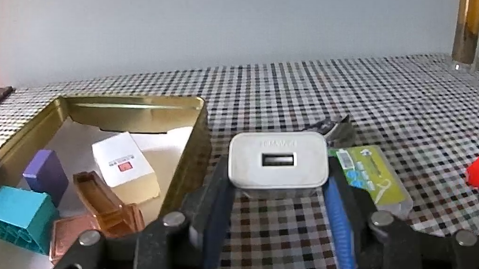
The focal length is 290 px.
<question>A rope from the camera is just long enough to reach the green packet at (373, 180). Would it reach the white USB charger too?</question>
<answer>Yes.</answer>
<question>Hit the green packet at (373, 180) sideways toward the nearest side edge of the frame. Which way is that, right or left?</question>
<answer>Right.</answer>
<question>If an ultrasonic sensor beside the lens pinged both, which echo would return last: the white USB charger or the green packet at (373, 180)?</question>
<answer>The green packet.</answer>
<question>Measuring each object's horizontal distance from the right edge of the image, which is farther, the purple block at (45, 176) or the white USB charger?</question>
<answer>The purple block.</answer>
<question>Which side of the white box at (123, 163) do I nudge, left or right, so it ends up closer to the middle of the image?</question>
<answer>Left.</answer>
